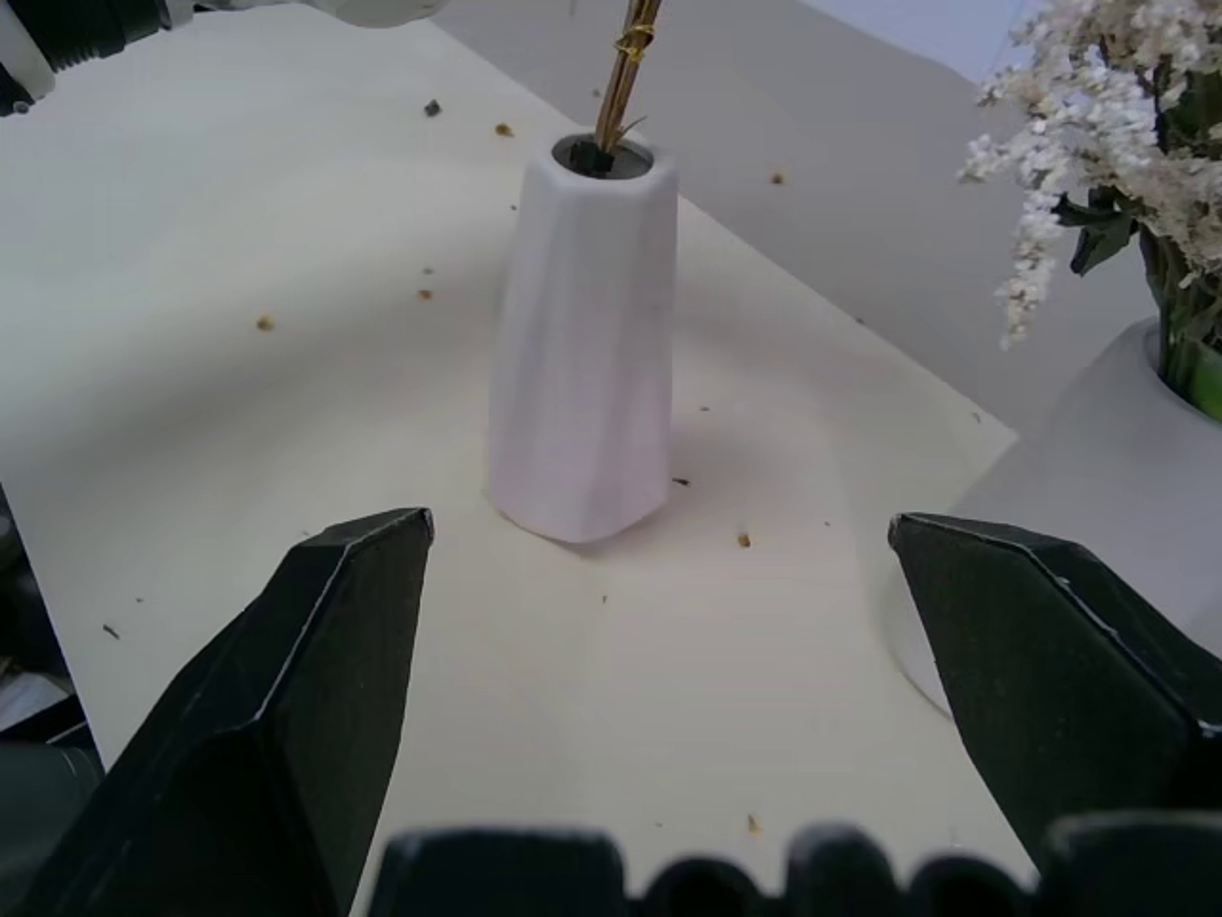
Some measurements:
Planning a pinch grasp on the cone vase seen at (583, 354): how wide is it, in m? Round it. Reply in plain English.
A grasp on the cone vase seen at (583, 354) requires a jaw opening of about 0.06 m.

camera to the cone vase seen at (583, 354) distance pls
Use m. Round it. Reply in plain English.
The cone vase seen at (583, 354) is at a depth of 0.24 m.

